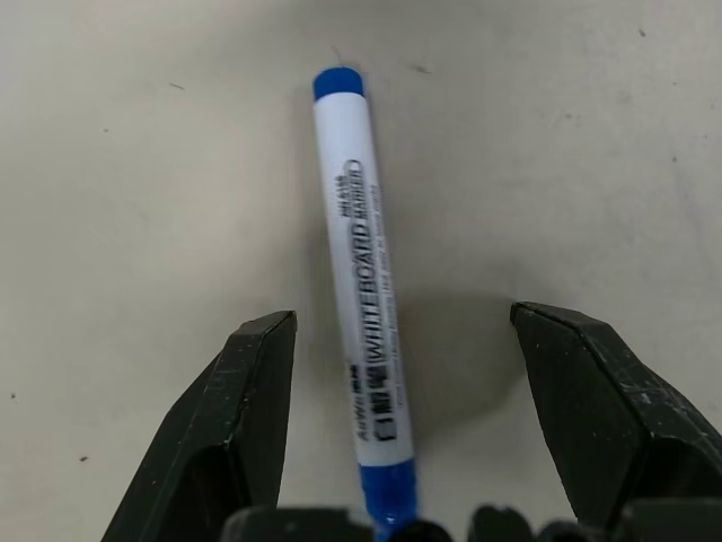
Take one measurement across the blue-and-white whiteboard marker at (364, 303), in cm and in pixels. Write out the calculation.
Real size ~ 1.4 cm
Opposite edges: (336, 307), (394, 299)
Apparent size = sqrt((394 - 336)**2 + (307 - 299)**2) = 59 px
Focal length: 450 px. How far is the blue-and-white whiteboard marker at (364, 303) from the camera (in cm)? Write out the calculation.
Distance = focal length * real size / apparent size = 450 * 1.4 / 59 = 10.7 cm
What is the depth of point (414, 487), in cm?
10.4
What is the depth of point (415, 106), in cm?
11.4
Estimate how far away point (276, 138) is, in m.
0.118
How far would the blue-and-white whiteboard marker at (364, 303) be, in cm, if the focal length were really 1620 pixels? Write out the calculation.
Distance = focal length * real size / apparent size = 1620 * 1.4 / 59 = 38.4 cm
